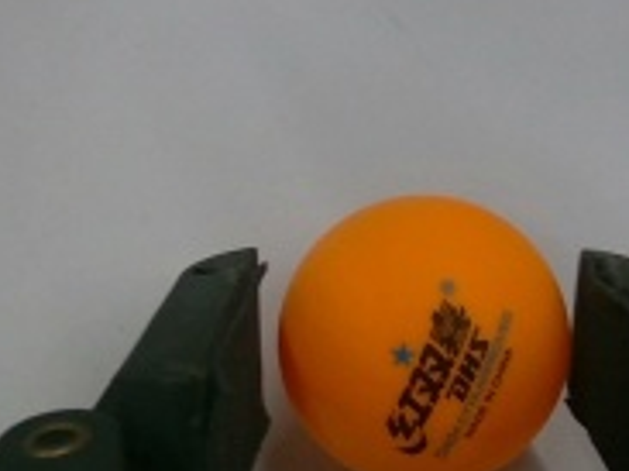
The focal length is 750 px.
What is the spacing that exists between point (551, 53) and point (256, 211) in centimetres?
7.2

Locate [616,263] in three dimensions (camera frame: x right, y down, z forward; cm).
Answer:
(3.7, 0.3, 9.0)

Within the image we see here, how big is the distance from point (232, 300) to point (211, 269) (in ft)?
0.04

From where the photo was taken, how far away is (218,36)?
0.15 meters

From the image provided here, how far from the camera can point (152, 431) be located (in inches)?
2.73

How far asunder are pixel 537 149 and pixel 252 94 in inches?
2.23

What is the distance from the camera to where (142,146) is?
14.2cm

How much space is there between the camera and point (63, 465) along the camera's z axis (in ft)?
0.20

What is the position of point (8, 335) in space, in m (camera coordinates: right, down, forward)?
(-0.049, 0.016, 0.123)

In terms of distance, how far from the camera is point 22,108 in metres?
0.14

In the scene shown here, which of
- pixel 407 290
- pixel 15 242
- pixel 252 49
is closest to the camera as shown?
pixel 407 290

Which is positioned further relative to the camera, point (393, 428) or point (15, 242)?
point (15, 242)

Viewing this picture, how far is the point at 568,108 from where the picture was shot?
0.490 ft

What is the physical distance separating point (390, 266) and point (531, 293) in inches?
0.66

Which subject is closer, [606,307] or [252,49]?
[606,307]

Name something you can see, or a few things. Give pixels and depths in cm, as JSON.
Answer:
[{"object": "orange ping-pong ball", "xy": [421, 345], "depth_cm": 8.0}]

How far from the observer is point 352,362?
8.2 centimetres

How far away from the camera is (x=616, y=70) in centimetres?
15.4
